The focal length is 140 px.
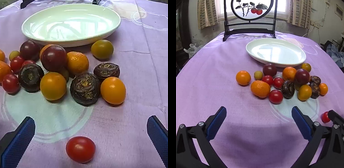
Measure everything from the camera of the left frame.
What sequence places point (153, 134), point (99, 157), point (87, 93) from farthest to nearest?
point (87, 93)
point (99, 157)
point (153, 134)

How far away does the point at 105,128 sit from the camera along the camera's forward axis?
0.169m

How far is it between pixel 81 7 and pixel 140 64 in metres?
0.287

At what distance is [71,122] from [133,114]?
83 millimetres

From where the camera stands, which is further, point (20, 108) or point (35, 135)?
point (20, 108)

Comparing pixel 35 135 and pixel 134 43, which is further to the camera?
pixel 134 43

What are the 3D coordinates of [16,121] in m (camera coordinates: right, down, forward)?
(-0.094, 0.053, 0.174)

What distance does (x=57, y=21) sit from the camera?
370 mm

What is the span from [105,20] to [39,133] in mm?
329

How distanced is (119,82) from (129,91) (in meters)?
0.039

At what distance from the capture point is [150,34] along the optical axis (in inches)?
12.79

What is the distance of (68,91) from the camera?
21.1 cm

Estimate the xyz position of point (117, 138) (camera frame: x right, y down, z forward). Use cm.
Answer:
(4.1, 6.8, 15.8)

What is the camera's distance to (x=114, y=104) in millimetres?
183

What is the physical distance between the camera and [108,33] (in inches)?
10.26

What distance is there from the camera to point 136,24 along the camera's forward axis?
362 mm

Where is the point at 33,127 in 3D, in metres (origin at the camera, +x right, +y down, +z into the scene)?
(-0.044, 0.038, 0.113)

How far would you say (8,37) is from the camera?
33.5 cm

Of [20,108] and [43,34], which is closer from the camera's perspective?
[20,108]

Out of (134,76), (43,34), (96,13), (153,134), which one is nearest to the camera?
(153,134)

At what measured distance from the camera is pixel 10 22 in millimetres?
402

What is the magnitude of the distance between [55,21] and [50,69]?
249 mm

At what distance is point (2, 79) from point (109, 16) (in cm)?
31.5
